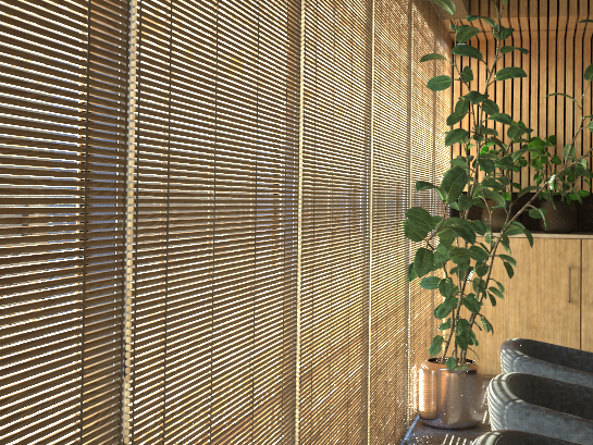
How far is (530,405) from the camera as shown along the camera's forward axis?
2998mm

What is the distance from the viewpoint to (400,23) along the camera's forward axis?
5798 millimetres

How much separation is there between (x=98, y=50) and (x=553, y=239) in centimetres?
687

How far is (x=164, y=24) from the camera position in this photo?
223cm

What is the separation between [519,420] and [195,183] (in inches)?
51.0

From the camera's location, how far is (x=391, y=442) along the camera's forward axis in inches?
223

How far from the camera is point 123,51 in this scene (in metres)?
2.02

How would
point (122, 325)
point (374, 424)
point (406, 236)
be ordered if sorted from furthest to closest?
point (406, 236)
point (374, 424)
point (122, 325)

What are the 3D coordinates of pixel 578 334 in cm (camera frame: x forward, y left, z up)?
(821, -242, -96)

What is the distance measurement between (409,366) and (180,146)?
4337 millimetres

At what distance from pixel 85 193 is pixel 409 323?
4.72 meters

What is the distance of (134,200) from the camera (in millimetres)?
2094

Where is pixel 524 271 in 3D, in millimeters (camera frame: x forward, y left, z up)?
(8311, -1984, -426)

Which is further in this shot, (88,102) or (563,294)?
(563,294)

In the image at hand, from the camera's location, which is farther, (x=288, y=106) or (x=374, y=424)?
(x=374, y=424)

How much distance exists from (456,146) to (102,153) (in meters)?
7.36

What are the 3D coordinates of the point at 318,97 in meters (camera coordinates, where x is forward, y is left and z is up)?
(3.73, -0.08, 0.49)

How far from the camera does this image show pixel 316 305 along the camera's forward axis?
12.5 feet

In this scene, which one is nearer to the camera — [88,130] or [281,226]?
[88,130]

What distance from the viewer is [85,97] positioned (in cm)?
186

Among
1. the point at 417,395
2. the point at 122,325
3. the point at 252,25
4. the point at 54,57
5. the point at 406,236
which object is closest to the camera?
the point at 54,57

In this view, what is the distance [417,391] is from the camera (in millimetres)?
6803

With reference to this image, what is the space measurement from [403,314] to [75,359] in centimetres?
436
